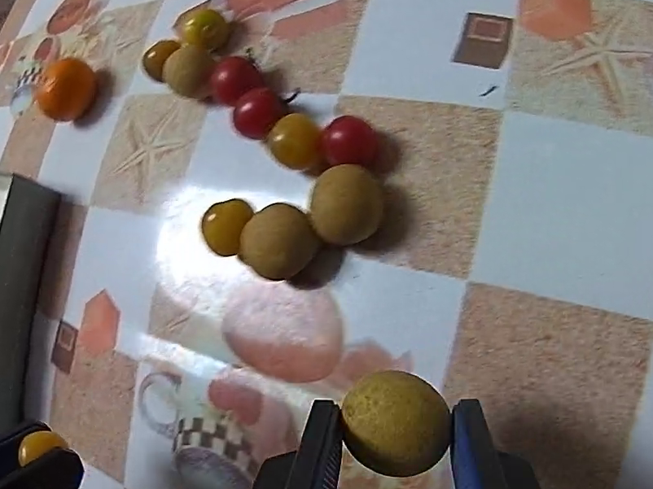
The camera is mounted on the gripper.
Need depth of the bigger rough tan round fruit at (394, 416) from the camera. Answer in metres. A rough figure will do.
I'd estimate 0.11 m.
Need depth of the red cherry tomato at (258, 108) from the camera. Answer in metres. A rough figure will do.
I'd estimate 0.18 m.
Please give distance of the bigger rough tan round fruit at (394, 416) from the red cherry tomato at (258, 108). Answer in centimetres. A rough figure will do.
Close to 13 cm.
